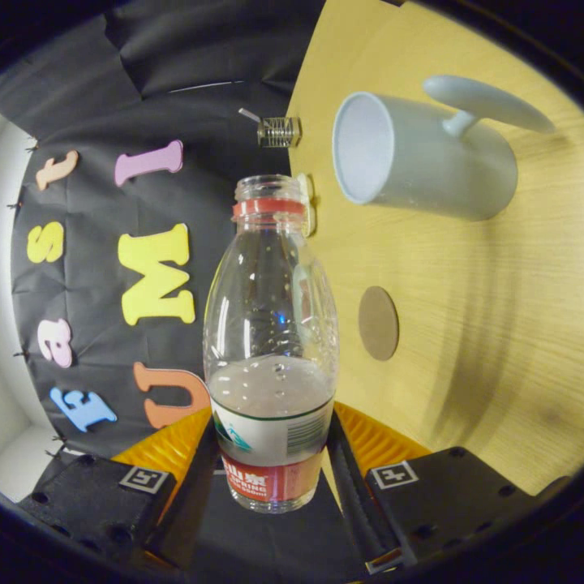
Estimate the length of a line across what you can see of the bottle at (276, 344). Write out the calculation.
Actual size ≈ 5.5 cm
Endpoints: (203, 344), (337, 344)
Size in the image = 337 - 203 = 134 px
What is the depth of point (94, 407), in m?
0.77
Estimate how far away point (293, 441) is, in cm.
9.6
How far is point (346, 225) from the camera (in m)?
0.36
